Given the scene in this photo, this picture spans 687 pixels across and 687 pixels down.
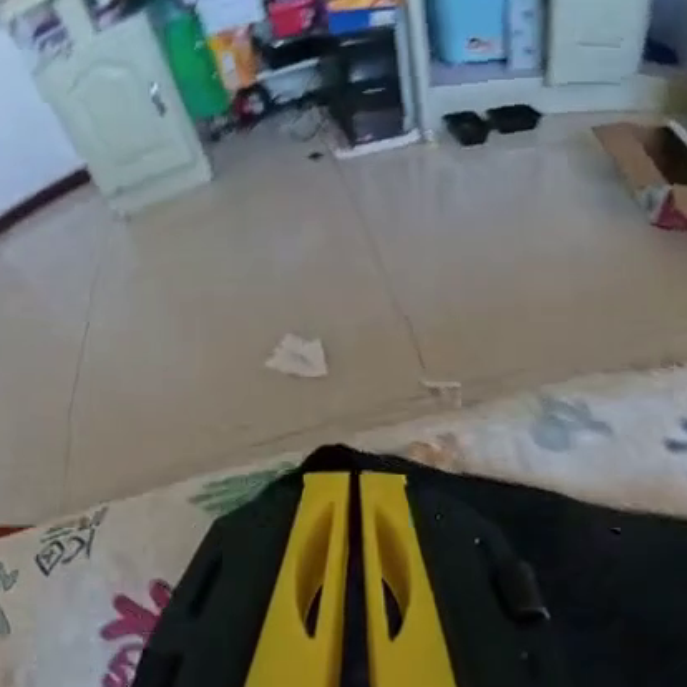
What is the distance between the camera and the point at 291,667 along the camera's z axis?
0.059 meters

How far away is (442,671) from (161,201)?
2061mm

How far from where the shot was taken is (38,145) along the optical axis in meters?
2.018

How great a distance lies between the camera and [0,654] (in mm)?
287

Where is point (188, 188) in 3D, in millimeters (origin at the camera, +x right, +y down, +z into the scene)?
(-619, -654, 1853)

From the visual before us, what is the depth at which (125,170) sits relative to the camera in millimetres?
1706

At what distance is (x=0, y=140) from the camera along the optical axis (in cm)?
192.0

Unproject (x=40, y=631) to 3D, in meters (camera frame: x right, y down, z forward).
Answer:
(-0.272, 0.228, 0.300)

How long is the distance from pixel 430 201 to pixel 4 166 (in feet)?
6.958

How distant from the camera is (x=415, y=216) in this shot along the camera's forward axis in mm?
1449

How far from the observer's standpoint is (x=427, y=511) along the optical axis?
0.095 meters

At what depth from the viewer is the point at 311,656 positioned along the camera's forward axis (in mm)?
61

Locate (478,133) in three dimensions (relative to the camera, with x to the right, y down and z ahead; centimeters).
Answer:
(48.5, -80.6, 167.2)

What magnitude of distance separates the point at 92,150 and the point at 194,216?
1.592 ft

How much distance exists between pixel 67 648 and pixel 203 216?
161.4cm

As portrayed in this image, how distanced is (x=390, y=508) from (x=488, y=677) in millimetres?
45

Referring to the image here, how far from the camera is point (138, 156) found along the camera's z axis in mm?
1682

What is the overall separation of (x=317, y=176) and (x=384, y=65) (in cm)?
46.2
